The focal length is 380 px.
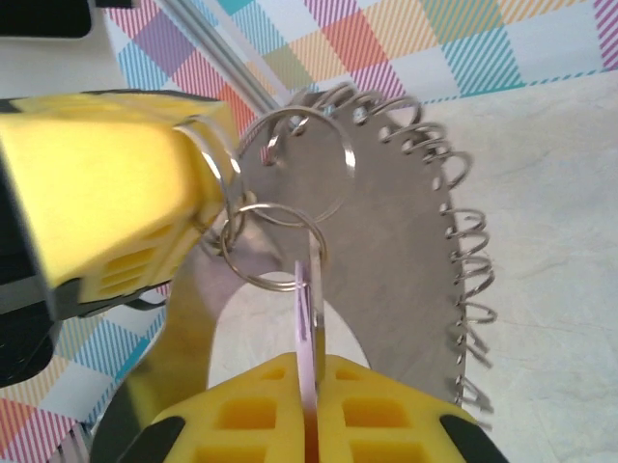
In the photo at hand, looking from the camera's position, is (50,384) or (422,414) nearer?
(422,414)

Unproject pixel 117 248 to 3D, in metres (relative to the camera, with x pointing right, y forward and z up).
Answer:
(-0.034, 0.069, -0.003)

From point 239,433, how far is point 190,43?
82.6 cm

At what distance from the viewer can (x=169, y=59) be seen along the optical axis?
0.722 metres

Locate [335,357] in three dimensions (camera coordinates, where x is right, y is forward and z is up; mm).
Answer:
(7, 88, -29)

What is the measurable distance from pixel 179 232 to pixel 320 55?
2.182 feet

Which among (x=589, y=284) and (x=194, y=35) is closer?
(x=589, y=284)

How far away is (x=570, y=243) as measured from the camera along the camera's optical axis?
0.339 meters

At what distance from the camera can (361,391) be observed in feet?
0.238

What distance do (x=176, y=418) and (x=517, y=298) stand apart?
0.349 metres

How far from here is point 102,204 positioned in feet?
0.220

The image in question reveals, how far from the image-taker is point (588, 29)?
16.42 inches

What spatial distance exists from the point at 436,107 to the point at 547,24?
17.3 cm

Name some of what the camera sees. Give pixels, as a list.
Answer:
- keyring (323, 253)
- lilac key (307, 318)
- split ring (275, 246)

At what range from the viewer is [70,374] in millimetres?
662

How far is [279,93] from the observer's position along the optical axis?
0.814 metres

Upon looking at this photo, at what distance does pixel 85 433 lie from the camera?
0.651m

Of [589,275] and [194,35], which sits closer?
[589,275]
